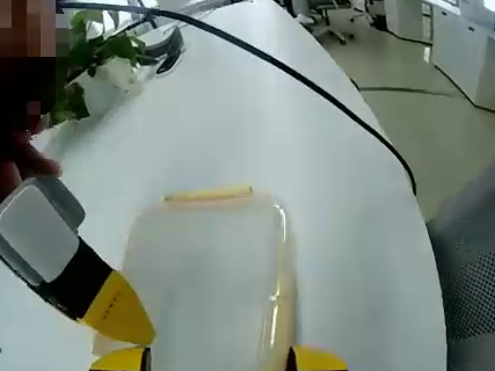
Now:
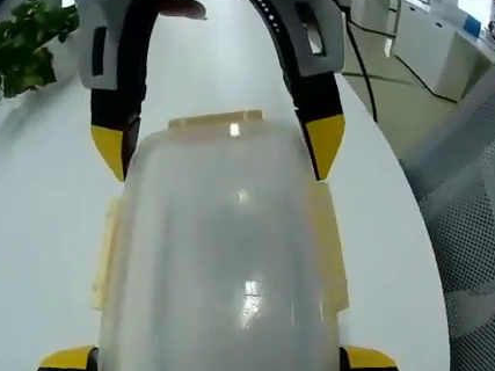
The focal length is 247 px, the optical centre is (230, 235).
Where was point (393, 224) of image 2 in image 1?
[404, 311]
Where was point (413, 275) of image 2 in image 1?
[414, 366]
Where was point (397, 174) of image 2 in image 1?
[419, 249]
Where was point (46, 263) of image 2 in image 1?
hidden
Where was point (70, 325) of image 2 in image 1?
hidden
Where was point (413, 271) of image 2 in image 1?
[415, 363]
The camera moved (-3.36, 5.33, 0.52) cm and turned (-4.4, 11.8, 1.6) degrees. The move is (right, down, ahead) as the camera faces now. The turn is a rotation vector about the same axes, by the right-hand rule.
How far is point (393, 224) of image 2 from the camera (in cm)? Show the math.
Same point in image 1: (404, 311)
Lens distortion: too large to triangulate
Depth ≈ 17.4 cm
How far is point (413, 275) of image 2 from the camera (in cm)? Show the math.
Same point in image 1: (414, 366)
Lens distortion: too large to triangulate
Depth ≈ 15.5 cm
